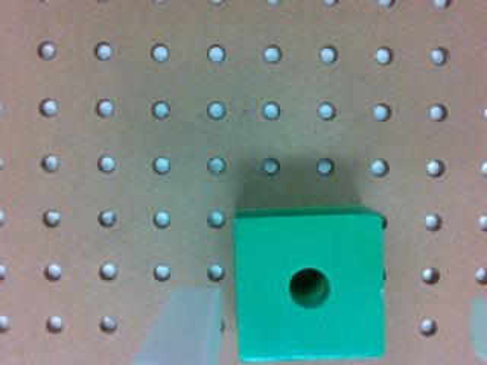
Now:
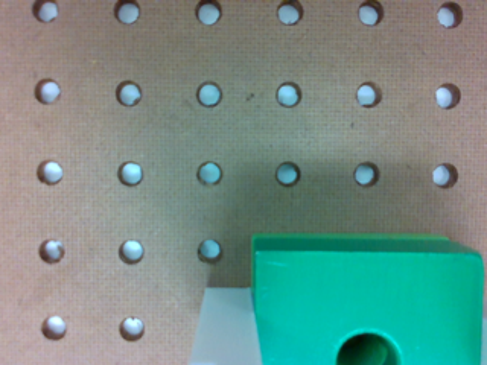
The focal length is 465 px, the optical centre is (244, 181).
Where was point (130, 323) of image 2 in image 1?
[160, 269]
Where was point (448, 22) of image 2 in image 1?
[383, 60]
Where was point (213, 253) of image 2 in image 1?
[219, 221]
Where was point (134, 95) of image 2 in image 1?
[164, 111]
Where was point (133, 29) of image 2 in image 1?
[163, 66]
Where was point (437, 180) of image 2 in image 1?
[375, 171]
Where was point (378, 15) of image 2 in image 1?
[334, 56]
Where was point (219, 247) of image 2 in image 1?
[223, 216]
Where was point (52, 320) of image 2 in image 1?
[106, 266]
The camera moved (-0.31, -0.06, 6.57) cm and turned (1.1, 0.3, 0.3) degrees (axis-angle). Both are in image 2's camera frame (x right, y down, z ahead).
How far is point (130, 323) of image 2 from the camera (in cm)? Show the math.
Same point in image 1: (160, 269)
Lens distortion: small
With the camera's turn undone = (160, 269) rotated by (-1.1, -0.3, -0.3) degrees = (158, 279)
Disparity in y = 279 - 323 = -44 px
Pixels from centre = 279 - 181 = 98 px
Depth = (focal length × move down - pixels from centre × move ahead) / disparity = (465 × (-0.06) - 98 × 6.57) / (-44) = (-27.9 - 643.86) / (-44) = -671.76 / (-44) = 15.3 cm
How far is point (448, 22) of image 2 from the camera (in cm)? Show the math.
Same point in image 1: (383, 60)
Lens distortion: small
With the camera's turn undone = (383, 60) rotated by (-1.1, -0.3, -0.3) degrees = (379, 69)
Disparity in x = 379 - 448 = -69 px
Pixels from centre = 379 - 244 = 135 px
Depth = (focal length × move right - pixels from centre × move ahead) / disparity = (465 × (-0.31) - 135 × 6.57) / (-69) = (-144.15 - 886.95) / (-69) = -1031.1 / (-69) = 14.9 cm
